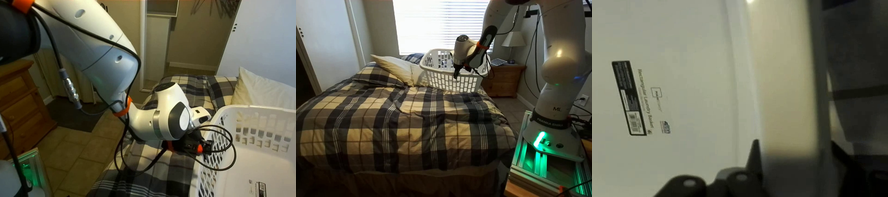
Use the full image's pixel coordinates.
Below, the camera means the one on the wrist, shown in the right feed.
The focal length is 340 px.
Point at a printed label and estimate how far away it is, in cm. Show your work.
Pixel: (629, 98)
Endpoints: (636, 68), (653, 134)
Size in pixels = sqrt((653 - 636)^2 + (134 - 68)^2) = 68 px
Real size: about 9.0 cm
Distance = focal length * real size / size in pixels = 340 * 9.0 / 68 = 45.0 cm
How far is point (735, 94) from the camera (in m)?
0.382
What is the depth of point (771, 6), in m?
0.124
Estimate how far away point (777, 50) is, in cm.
13.0
